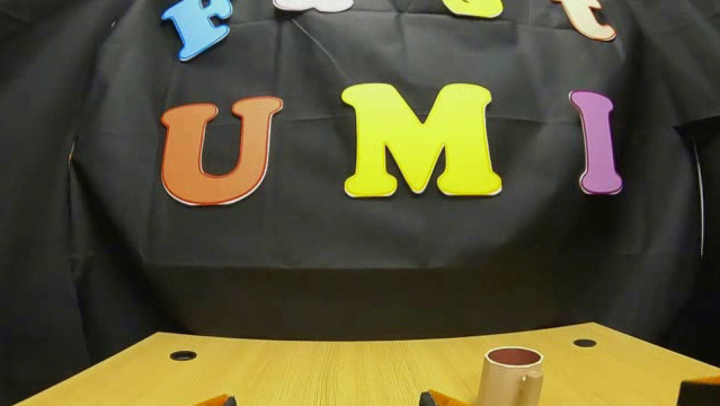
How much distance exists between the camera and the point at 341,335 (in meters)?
0.675

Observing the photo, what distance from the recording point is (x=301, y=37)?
801 millimetres

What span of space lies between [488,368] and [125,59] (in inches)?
43.45

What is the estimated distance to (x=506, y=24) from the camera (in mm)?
843

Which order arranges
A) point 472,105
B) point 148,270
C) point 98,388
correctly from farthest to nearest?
point 472,105 > point 148,270 > point 98,388

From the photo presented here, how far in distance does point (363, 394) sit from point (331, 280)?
29.0 cm

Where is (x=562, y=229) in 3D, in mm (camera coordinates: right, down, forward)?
(451, 50, 709)

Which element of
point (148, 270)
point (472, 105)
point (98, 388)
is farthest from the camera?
point (472, 105)

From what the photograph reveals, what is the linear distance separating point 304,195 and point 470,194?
339mm

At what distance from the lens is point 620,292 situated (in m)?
0.662

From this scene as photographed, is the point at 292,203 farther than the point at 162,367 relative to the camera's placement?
Yes

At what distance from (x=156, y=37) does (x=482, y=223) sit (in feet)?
3.253

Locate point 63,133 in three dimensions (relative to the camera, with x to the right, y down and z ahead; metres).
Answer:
(-0.702, -0.229, 0.641)

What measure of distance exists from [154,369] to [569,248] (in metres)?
0.862

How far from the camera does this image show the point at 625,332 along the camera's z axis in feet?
2.108

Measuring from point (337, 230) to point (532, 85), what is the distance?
630mm

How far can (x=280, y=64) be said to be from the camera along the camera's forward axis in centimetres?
77.8

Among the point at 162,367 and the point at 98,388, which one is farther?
the point at 162,367

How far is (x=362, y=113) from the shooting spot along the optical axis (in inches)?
29.51

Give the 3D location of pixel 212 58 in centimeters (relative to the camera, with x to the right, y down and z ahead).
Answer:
(-35.5, -42.8, 78.8)

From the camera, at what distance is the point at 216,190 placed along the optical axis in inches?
27.65

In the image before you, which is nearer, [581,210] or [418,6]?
[581,210]

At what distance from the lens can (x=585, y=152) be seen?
0.731 metres
